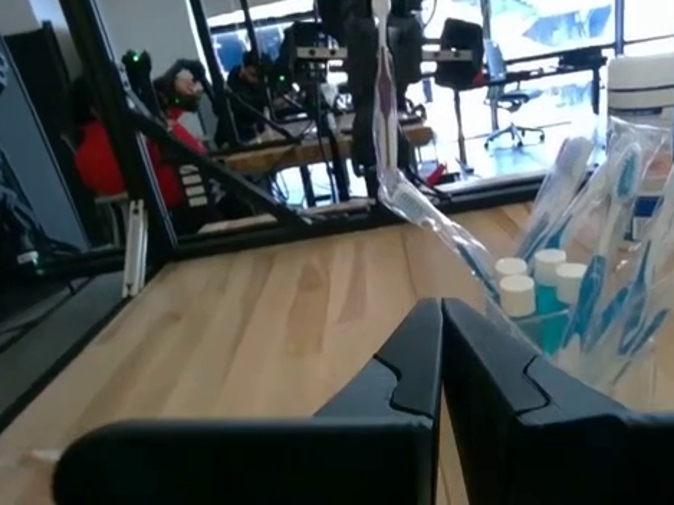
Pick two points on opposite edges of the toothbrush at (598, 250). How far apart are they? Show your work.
Actual size: about 12.2 cm
Edges: (567, 346), (634, 144)
Apparent size = sqrt((634 - 567)^2 + (346 - 144)^2) = 213 px
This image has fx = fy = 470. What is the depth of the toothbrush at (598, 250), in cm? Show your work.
Distance = focal length * actual size / apparent size = 470 * 12.2 / 213 = 26.9 cm
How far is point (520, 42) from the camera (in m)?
4.203
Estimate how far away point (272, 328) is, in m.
0.496
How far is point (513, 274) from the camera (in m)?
0.320
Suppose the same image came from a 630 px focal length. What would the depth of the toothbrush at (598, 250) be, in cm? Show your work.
Distance = focal length * actual size / apparent size = 630 * 12.2 / 213 = 36.1 cm
